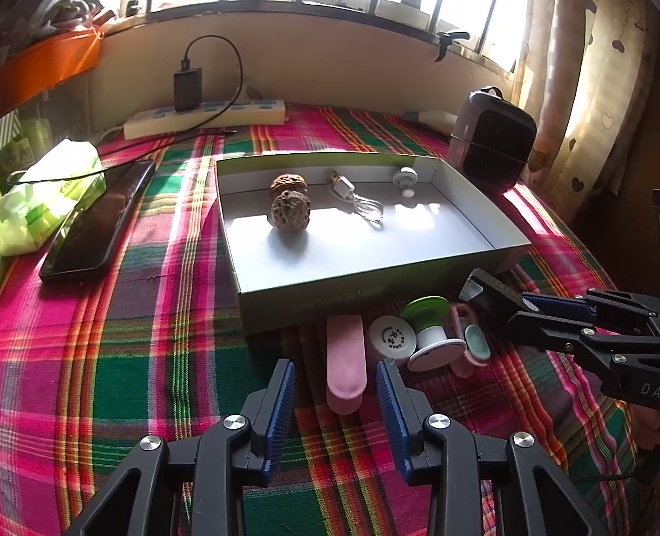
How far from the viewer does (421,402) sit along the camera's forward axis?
8.5cm

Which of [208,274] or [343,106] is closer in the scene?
[208,274]

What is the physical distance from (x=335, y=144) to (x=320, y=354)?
0.30m

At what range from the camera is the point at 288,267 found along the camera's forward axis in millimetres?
190

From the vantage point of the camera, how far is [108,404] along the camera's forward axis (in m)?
0.10

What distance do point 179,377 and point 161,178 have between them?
0.712ft

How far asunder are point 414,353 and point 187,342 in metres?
0.12

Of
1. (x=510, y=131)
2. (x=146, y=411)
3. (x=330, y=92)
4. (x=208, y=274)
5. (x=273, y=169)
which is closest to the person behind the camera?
(x=146, y=411)

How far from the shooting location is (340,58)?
17.88 inches

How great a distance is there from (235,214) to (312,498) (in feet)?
0.66

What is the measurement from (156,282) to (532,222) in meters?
0.45

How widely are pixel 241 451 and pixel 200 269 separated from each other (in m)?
0.14

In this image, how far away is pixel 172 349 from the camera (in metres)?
0.14

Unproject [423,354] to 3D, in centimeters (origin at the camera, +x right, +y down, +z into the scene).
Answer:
(4.7, 4.3, 13.5)

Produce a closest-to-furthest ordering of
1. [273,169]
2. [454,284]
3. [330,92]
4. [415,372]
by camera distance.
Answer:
1. [415,372]
2. [454,284]
3. [273,169]
4. [330,92]

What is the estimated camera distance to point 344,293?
0.15 meters

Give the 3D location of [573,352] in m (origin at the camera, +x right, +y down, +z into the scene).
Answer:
(0.129, 0.041, 0.106)

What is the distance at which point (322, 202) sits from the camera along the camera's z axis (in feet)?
0.81

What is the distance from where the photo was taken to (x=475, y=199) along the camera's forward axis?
0.26 metres

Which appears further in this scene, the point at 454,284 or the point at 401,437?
the point at 454,284

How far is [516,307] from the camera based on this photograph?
137 mm

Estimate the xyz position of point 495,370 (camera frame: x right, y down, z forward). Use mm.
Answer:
(110, 66, 158)

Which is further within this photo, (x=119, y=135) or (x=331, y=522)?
(x=119, y=135)
